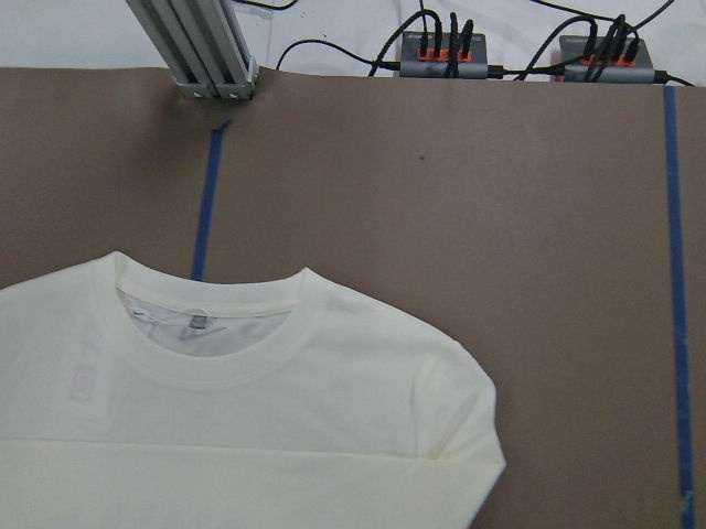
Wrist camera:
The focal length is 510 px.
The distance from the camera to point (x=606, y=92) is 18.0 inches.
Seen from the camera, point (x=389, y=313) lies at a depth of 16.5 inches.
In camera coordinates, point (x=8, y=163) has a depth of 18.3 inches.
As the crow flies, point (x=159, y=366) to point (x=96, y=401) is 2.2 inches.
The vector from point (x=491, y=165) to point (x=389, y=313) has a length of 6.2 inches.
